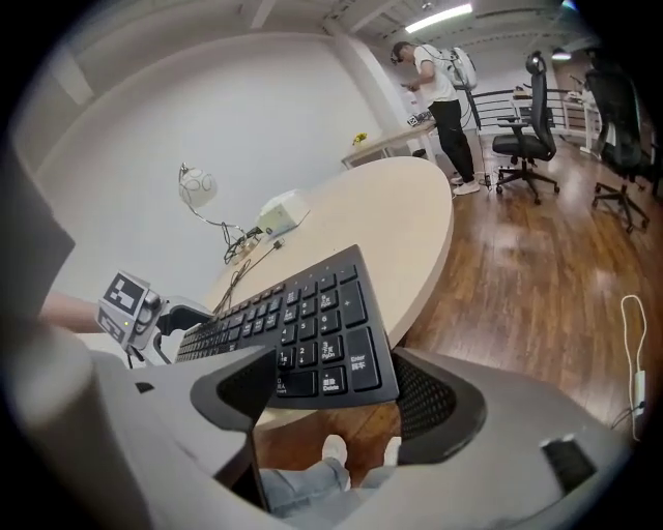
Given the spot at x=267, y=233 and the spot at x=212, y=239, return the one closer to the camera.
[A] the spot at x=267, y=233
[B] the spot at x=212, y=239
A
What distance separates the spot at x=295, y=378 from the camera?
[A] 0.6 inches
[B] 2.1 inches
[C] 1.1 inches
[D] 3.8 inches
D
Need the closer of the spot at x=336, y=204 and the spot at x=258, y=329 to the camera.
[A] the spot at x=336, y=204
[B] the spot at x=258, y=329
B
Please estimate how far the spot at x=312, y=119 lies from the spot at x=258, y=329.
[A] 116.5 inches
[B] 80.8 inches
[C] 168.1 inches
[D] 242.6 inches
B
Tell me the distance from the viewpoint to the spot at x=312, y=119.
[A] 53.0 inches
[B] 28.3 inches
A
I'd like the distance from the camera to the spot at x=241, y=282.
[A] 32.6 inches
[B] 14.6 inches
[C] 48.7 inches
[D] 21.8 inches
B
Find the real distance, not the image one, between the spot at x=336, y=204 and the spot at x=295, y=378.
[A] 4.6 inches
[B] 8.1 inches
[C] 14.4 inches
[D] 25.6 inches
C
